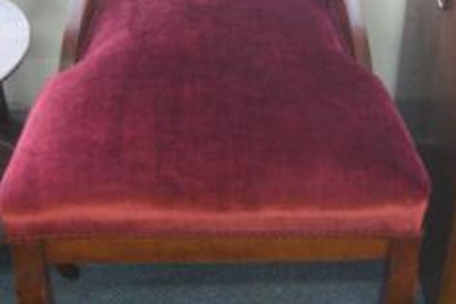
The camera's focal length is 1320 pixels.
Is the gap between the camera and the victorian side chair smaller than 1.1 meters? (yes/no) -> No.
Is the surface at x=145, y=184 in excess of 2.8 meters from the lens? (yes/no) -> No.
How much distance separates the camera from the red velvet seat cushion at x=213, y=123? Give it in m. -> 1.57 meters.
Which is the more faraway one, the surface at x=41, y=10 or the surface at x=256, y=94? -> The surface at x=41, y=10.
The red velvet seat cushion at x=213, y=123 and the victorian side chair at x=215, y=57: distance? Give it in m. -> 0.12 meters.
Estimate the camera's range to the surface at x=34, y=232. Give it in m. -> 1.55 meters.
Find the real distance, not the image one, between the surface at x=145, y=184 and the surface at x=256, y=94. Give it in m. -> 0.18 meters.
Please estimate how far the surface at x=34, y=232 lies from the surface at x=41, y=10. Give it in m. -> 0.58 meters.
